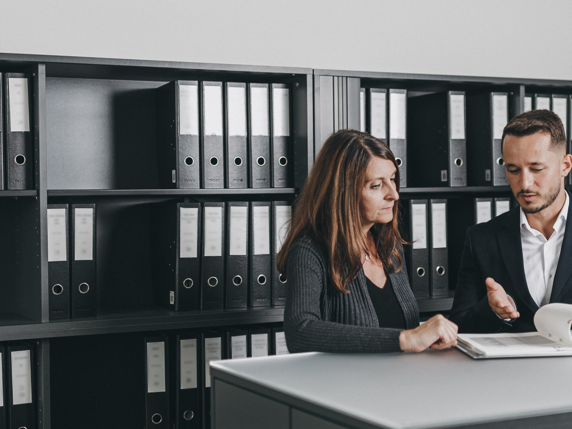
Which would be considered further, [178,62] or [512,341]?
[178,62]

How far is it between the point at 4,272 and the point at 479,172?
142 cm

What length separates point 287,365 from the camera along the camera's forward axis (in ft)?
4.94

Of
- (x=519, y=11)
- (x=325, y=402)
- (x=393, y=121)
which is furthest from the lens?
(x=519, y=11)

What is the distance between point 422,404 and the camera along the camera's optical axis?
1145 millimetres

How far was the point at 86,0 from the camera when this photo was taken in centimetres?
256

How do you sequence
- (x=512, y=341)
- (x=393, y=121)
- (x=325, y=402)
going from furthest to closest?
(x=393, y=121) > (x=512, y=341) > (x=325, y=402)

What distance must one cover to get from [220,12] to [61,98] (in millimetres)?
559

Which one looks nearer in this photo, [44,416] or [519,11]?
[44,416]

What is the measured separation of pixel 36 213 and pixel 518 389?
1408 mm

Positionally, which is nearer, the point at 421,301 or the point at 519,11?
the point at 421,301

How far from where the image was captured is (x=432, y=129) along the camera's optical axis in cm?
260

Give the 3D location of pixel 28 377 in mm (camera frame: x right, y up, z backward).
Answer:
(-646, -413, -2243)

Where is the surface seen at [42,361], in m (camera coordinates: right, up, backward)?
(-0.61, -0.37, -2.22)

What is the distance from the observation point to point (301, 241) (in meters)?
1.80

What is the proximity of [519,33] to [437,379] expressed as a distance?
204 centimetres

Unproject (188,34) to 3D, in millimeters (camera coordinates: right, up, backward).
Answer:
(-294, 552, -2648)

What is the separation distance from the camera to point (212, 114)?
233cm

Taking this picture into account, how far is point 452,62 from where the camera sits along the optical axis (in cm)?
294

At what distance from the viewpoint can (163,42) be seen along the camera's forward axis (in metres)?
2.63

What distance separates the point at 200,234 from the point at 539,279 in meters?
0.91

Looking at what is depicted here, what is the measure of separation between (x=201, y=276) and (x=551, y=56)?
1.59 meters

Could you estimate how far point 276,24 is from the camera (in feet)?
8.96
